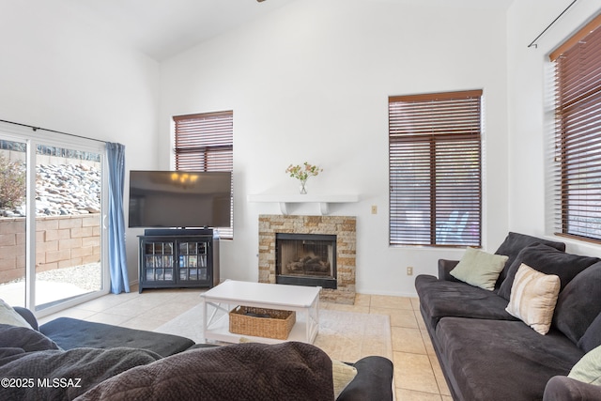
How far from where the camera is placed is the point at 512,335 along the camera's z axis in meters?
1.70

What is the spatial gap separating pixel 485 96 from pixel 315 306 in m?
3.19

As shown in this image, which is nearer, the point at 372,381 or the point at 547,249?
the point at 372,381

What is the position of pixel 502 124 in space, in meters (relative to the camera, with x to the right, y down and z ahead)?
(2.42, -0.91, 3.40)

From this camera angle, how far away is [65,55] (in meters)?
3.23

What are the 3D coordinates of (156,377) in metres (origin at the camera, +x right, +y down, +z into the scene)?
(-0.27, 0.33, 0.53)

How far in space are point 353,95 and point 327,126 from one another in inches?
20.8

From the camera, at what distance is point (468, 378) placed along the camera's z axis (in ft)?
4.46

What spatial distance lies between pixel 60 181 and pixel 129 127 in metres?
1.19

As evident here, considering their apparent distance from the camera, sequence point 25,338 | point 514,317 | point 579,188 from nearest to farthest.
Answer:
1. point 25,338
2. point 514,317
3. point 579,188

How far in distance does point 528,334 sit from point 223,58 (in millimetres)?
4701

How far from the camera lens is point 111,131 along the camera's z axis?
3857 millimetres

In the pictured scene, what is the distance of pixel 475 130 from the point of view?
3.56 metres

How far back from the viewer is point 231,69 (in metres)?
4.29

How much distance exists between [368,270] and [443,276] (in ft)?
3.41

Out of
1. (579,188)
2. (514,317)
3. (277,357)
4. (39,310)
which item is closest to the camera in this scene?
(277,357)

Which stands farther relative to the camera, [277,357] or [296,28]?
[296,28]

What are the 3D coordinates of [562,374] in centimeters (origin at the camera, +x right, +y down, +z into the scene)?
(122, 81, 133)

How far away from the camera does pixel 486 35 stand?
3.44 metres

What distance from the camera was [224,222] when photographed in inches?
161

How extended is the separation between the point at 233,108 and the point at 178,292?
2.77m

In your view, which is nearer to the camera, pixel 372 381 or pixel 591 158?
pixel 372 381

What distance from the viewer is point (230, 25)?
4207mm
